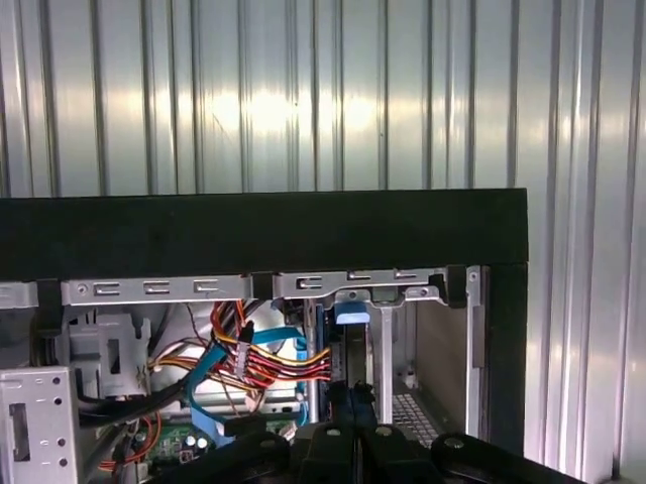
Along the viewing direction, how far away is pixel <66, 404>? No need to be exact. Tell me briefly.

Pixel <66, 404> sits about 19 cm away.

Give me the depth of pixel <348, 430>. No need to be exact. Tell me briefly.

Around 12 cm.

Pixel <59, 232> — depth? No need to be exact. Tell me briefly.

That's 17 cm.

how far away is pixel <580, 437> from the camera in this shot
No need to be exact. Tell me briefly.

I'd estimate 39 cm.

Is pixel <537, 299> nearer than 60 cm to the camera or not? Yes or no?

Yes

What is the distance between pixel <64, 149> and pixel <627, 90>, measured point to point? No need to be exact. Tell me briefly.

50 cm

